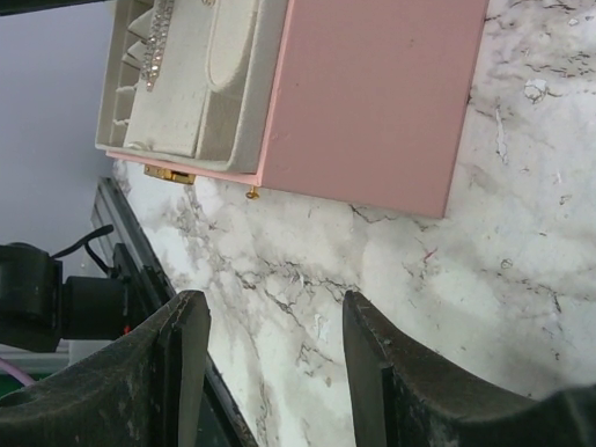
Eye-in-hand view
**Question:** The spot at pixel (448,354) or the spot at pixel (594,20): which one is farther away from the camera?
**Answer:** spot at pixel (448,354)

**Question:** In this image, is the spot at pixel (183,266) over 20 cm away from the camera? Write 1 for yes and 0 for no.
**Answer:** 1

**Question:** Is the spot at pixel (476,408) set back farther from the camera than the spot at pixel (58,198)? Write 1 for yes and 0 for no.
**Answer:** 0

**Question:** Estimate the distance from the camera to the spot at pixel (199,7). (in centimeters) Just the number.
**Answer:** 21.6

